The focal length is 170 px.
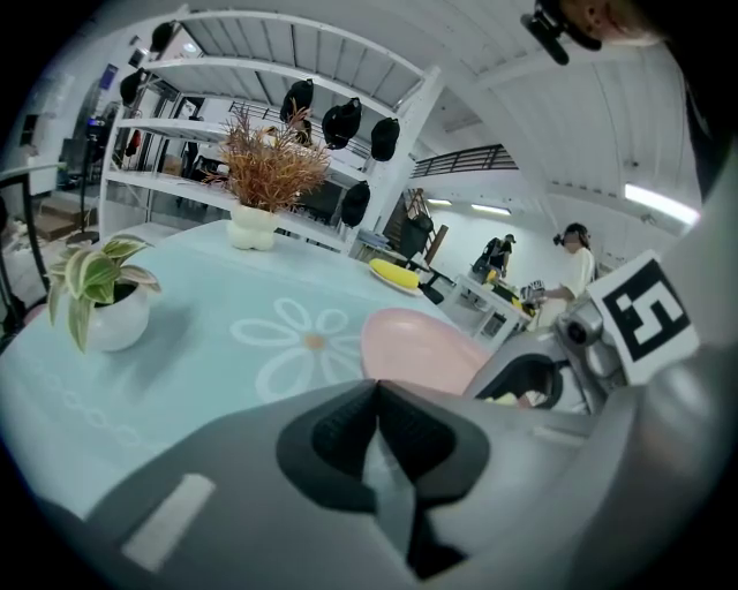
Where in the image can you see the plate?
[421, 342]

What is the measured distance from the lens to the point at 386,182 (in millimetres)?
1266

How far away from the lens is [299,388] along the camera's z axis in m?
0.122

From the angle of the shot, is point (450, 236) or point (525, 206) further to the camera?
point (450, 236)

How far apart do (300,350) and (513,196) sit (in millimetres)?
4683

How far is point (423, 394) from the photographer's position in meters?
0.081

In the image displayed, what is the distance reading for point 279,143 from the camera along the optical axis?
20.1 cm

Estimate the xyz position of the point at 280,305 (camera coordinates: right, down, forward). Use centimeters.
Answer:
(-11.3, 1.6, 19.9)

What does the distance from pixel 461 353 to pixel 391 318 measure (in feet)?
0.466

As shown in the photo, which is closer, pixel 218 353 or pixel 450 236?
pixel 218 353

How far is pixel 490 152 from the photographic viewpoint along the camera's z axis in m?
2.841

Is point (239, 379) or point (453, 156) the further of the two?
point (453, 156)

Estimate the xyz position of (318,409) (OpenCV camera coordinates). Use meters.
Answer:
(-0.023, 0.051, 0.066)

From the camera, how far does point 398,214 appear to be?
15.448ft

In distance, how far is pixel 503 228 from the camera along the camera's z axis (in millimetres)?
3419

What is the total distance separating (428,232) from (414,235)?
25.0 centimetres

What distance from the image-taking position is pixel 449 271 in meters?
4.527

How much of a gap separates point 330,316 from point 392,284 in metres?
0.265
